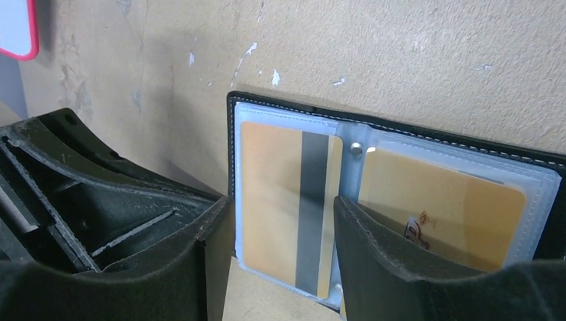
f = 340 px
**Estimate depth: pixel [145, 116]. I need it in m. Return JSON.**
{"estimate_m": 0.27}

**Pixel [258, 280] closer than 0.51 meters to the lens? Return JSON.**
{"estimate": true}

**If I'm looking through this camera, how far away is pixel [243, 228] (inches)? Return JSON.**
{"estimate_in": 7}

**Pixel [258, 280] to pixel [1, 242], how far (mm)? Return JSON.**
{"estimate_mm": 139}

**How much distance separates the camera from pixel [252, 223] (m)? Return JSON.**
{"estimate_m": 0.18}

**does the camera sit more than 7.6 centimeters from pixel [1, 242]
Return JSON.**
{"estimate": true}

